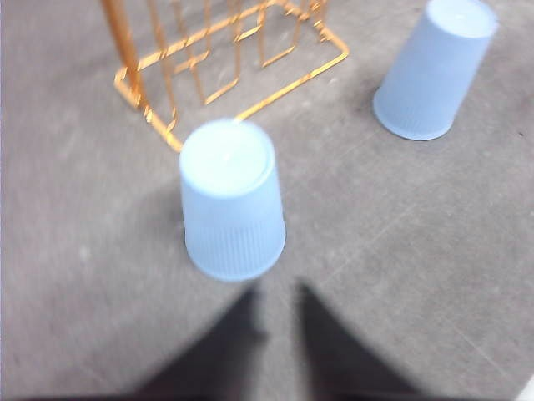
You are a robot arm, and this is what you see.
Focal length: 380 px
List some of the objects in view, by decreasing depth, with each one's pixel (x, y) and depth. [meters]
- orange wire rack: [183, 54], 0.433 m
- light blue plastic cup: [420, 97], 0.350 m
- light blue plastic cup: [234, 226], 0.245 m

